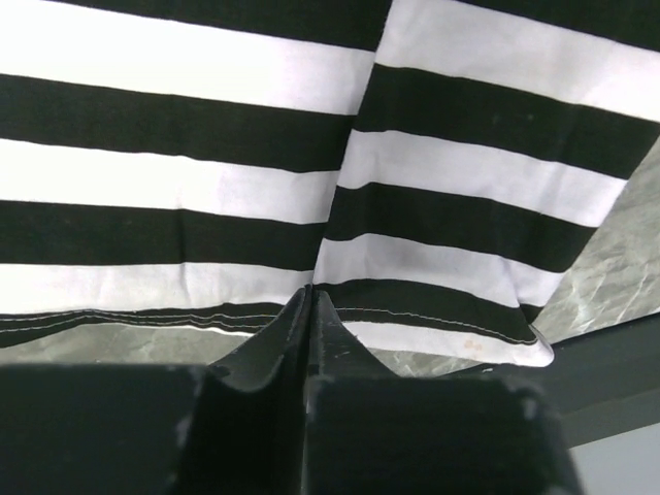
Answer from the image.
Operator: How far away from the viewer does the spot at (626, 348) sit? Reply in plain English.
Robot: It's roughly 223 mm from the lens.
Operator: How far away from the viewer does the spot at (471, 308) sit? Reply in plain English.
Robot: It's roughly 178 mm from the lens.
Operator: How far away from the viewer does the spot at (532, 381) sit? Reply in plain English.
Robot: It's roughly 228 mm from the lens.
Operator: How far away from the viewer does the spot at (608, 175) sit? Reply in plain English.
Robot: It's roughly 149 mm from the lens.
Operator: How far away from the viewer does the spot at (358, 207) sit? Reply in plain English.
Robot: It's roughly 147 mm from the lens.
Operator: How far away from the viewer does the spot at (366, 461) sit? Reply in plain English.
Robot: It's roughly 29 mm from the lens.
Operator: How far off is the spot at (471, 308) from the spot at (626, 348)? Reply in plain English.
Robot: They're about 116 mm apart.
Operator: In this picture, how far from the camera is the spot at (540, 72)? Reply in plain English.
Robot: About 128 mm from the camera.
